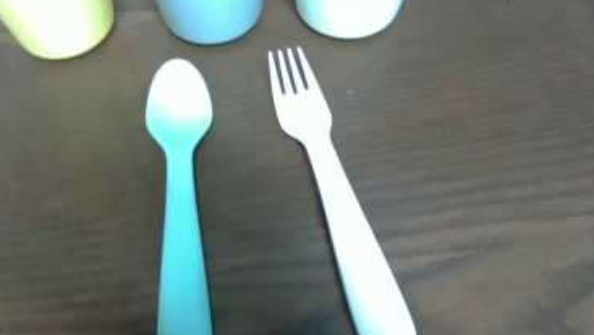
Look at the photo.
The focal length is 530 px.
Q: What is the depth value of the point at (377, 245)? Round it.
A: around 9 inches
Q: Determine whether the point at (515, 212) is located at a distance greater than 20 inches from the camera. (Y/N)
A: N
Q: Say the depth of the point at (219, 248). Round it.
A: around 9 inches
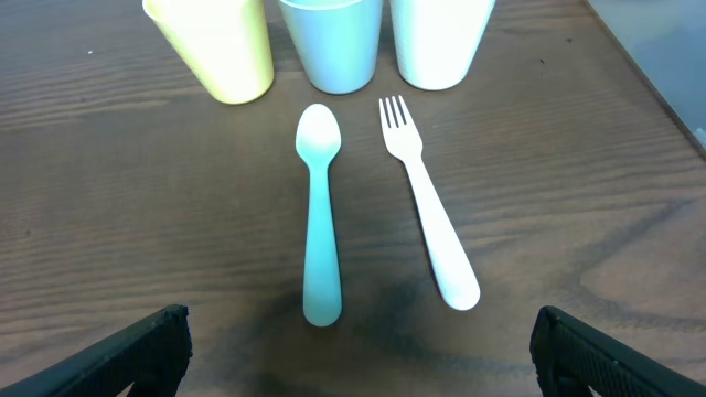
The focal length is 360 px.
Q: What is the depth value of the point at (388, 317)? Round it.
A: around 8 inches
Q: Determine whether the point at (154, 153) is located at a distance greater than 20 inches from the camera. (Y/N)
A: N
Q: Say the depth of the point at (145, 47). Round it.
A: around 14 inches
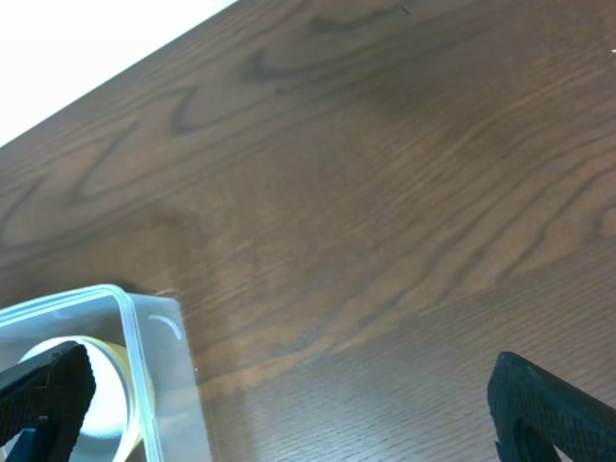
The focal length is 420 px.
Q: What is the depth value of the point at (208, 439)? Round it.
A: around 14 inches
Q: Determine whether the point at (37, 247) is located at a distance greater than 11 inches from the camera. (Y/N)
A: Y
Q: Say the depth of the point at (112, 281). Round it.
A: around 16 inches
